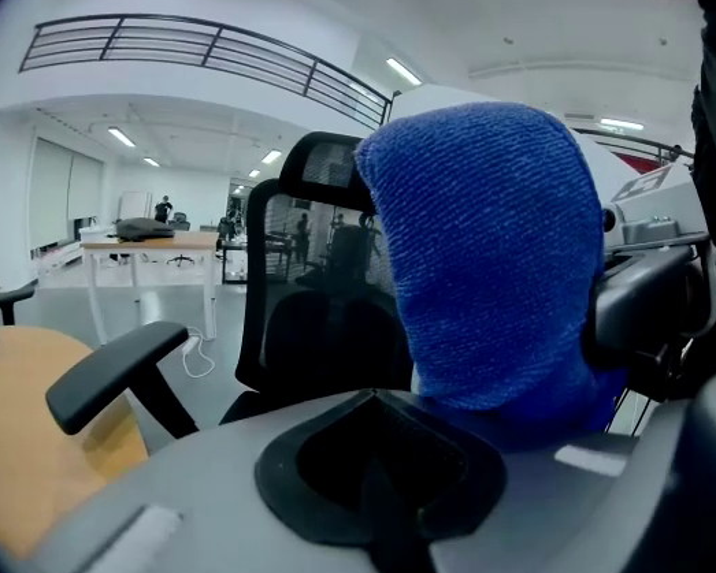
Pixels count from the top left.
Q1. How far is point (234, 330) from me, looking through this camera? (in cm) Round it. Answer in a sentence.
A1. The camera sees point (234, 330) at a depth of 175 cm.

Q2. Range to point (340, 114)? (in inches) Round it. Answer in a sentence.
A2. The distance between the lens and point (340, 114) is 108 in.

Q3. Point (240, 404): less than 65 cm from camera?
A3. yes

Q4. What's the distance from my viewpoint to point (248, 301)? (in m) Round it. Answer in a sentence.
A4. The camera sees point (248, 301) at a depth of 0.46 m.

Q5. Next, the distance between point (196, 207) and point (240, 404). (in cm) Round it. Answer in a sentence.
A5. The direct distance between point (196, 207) and point (240, 404) works out to 575 cm.

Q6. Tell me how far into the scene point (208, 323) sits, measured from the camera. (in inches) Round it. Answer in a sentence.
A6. Point (208, 323) sits 57 in from the camera.

